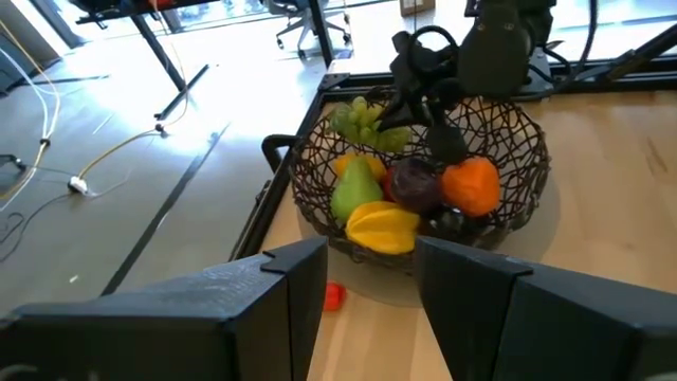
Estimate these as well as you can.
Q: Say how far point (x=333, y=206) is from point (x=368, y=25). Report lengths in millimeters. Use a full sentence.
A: Point (x=333, y=206) and point (x=368, y=25) sit about 3074 mm from each other.
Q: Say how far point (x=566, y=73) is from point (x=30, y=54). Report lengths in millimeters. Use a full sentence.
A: Point (x=566, y=73) and point (x=30, y=54) sit about 4900 mm from each other.
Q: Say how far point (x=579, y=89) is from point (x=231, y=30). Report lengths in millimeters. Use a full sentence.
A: Point (x=579, y=89) and point (x=231, y=30) sit about 3807 mm from each other.
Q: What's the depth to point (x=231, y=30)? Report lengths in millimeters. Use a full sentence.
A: Point (x=231, y=30) has a depth from the camera of 3659 mm.
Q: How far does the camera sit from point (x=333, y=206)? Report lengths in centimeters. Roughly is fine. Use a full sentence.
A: Point (x=333, y=206) lies at roughly 46 cm from the camera.
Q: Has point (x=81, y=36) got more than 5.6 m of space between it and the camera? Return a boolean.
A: False
